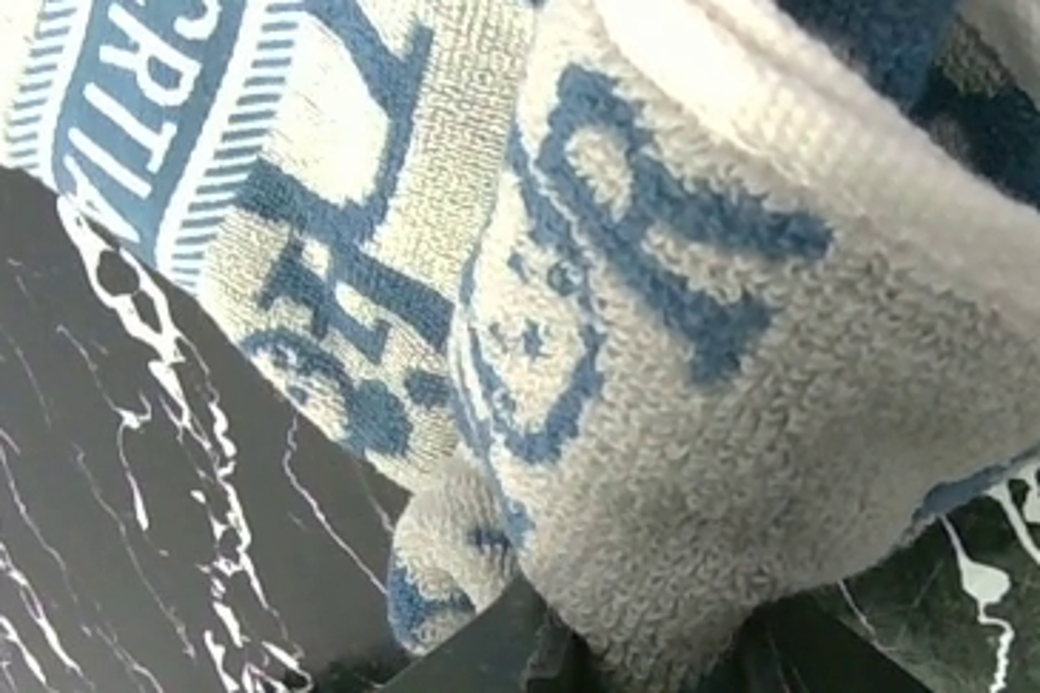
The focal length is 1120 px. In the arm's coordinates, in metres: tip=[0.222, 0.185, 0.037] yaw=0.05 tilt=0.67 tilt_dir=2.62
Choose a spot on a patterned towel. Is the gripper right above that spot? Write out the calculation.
Patterned towel: pixel (608, 95)
Where the gripper would land: (759, 453)
Gap right in the picture ≈ 0.016 m (measured in the arm's xy plane; from this camera angle, the point appears left of the landing spot)
Gap up in the picture ≈ 0.068 m
Picture right, in the arm's axes = (cos(yaw), sin(yaw)) = (cos(0.05), sin(0.05)) = (0.999, 0.050)
Picture up, in the arm's axes = (-sin(yaw), cos(yaw)) = (-0.050, 0.999)
Move = gap right * picture right + gap up * picture up = 0.016 * (0.999, 0.050) + 0.068 * (-0.050, 0.999) = (0.013, 0.069) m
New position = tip + move = (0.222, 0.185) + (0.013, 0.069) = (0.235, 0.254) m
Distance to move = sqrt(0.013^2 + 0.069^2) = 0.070 m
Lined up (within 0.02 m)? 0.070 >= 0.02, so no
